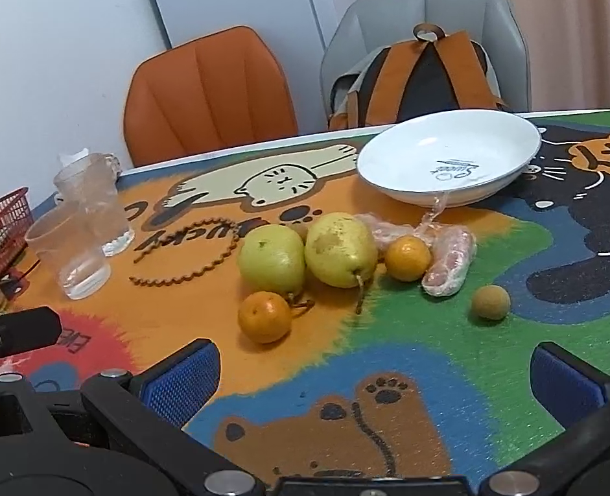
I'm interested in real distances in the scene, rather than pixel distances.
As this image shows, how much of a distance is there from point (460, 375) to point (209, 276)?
29.3cm

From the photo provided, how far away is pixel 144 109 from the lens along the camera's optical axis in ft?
4.16

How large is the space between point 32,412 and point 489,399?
0.28 meters

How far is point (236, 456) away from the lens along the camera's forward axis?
1.023ft

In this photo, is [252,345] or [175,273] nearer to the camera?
[252,345]

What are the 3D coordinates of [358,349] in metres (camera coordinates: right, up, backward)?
(0.040, -0.078, -0.362)

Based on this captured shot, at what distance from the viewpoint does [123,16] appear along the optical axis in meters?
1.24

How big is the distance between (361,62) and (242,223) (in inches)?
23.87

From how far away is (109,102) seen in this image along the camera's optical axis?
121.3cm

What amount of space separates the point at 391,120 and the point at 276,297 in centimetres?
60.0

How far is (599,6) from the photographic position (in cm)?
126.1

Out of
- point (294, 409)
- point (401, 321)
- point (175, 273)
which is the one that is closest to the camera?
point (294, 409)

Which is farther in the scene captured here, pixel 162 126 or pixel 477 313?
pixel 162 126

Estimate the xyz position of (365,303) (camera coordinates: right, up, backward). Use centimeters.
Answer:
(5.0, -4.6, -40.1)

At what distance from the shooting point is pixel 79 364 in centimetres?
45.3

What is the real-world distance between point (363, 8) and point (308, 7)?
0.24 m

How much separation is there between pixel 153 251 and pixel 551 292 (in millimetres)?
467

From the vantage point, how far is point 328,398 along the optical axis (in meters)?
0.33

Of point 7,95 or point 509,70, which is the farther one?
point 7,95

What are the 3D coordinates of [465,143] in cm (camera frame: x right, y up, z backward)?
(19.4, 12.7, -55.6)

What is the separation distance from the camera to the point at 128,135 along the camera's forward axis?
4.147 ft

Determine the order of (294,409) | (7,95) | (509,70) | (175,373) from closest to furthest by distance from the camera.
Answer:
1. (175,373)
2. (294,409)
3. (509,70)
4. (7,95)

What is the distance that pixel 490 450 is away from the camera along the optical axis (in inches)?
10.04
